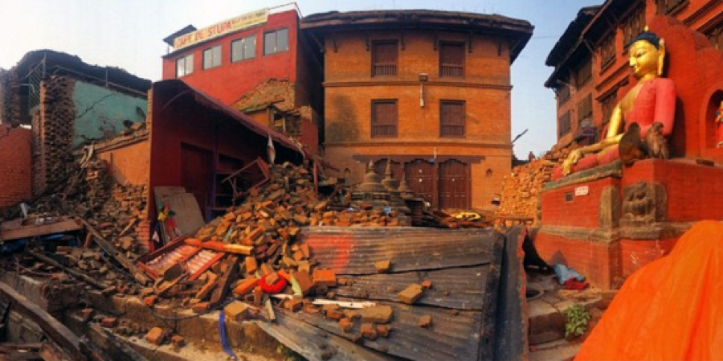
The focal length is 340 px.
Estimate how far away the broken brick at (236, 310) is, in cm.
411.7
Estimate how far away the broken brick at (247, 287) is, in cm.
471.9
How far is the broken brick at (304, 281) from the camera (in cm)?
450.0
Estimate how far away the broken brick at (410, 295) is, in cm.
381.8
